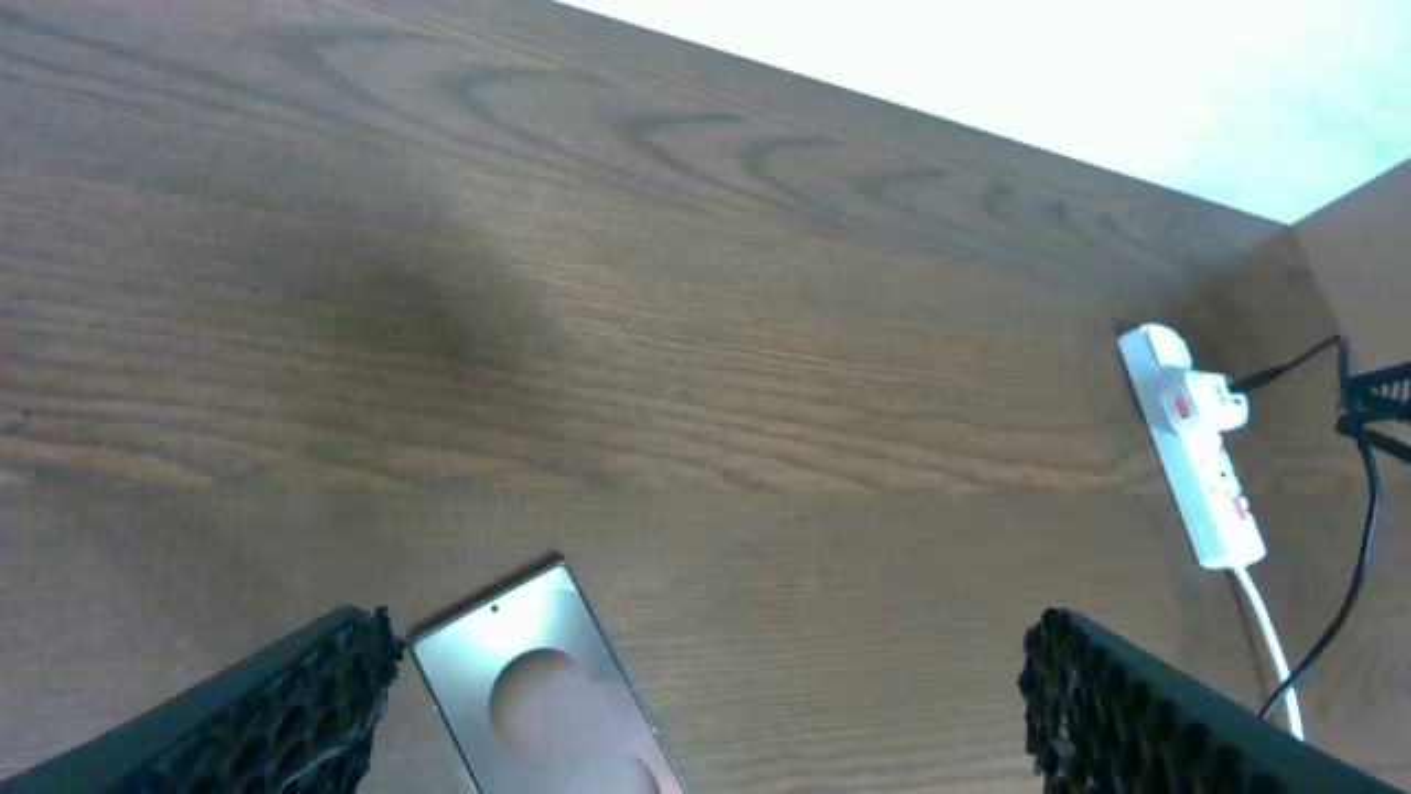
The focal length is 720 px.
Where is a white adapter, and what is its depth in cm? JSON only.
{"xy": [1193, 409], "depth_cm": 55.0}
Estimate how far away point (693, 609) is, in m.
0.367
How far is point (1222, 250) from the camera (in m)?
0.795
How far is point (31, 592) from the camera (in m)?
0.261
